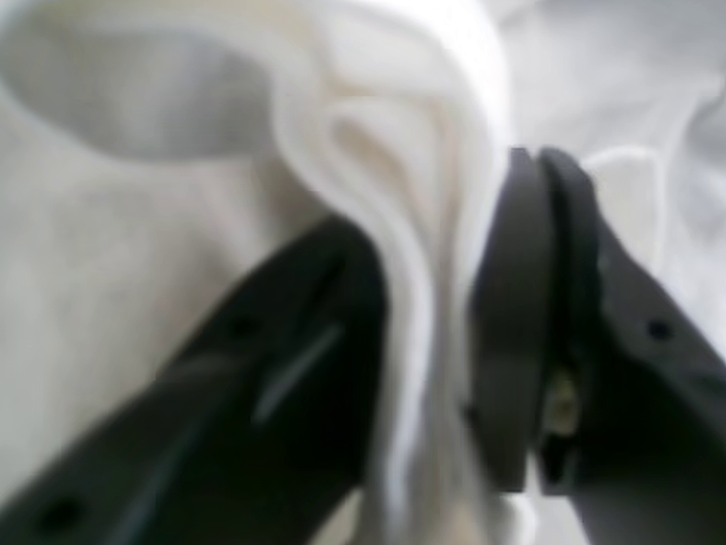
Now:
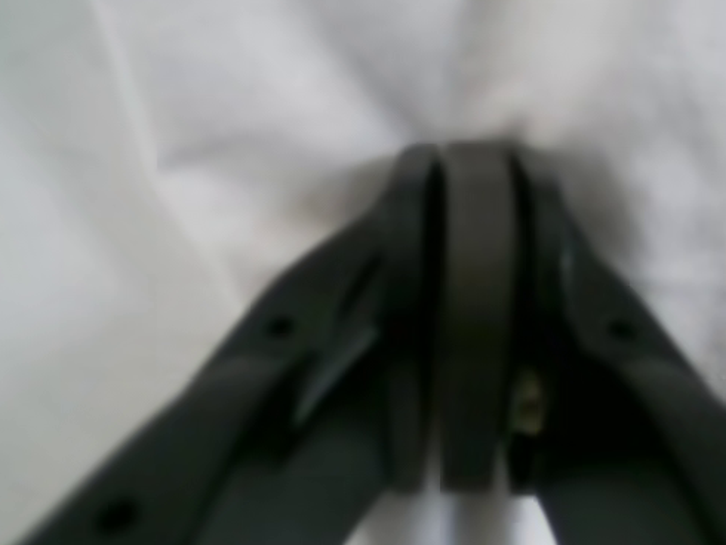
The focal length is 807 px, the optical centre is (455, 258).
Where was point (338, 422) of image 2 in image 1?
on the gripper
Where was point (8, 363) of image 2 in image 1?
out of view
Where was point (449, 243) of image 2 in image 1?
moved
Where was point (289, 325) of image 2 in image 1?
on the gripper
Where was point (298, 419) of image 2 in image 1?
on the gripper
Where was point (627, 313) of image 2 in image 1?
on the gripper
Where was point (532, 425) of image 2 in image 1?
on the gripper
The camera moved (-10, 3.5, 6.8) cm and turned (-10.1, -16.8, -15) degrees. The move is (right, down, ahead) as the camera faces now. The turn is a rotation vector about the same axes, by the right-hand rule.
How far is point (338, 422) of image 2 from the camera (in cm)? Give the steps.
Match in image 1: it moves with the camera, so can't triangulate
Depth by eye: about 8.8 cm
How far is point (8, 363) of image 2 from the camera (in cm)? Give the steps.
Match in image 1: out of view, so can't triangulate
Depth by eye: about 12.3 cm
